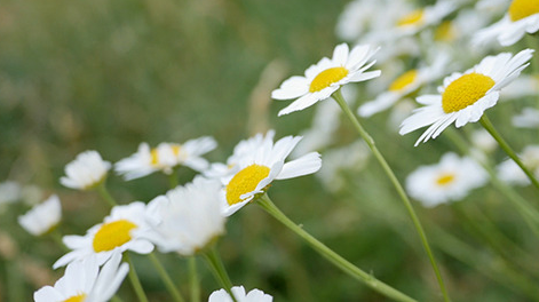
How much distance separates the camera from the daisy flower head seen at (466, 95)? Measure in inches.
About 8.6 in
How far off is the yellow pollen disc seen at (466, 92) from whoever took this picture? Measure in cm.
About 22.0 cm
